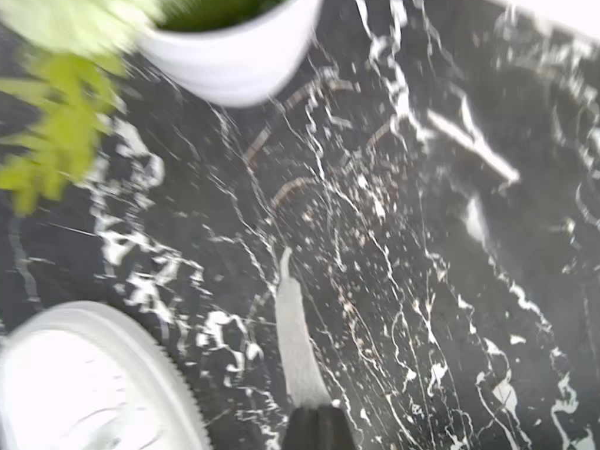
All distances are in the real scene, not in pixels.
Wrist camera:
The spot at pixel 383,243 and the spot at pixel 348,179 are 0.049 m apart.
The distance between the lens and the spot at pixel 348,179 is 0.282 m.
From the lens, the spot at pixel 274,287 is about 0.274 m away.
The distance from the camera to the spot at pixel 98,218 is 0.278 m.
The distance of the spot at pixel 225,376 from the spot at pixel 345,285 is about 0.097 m.
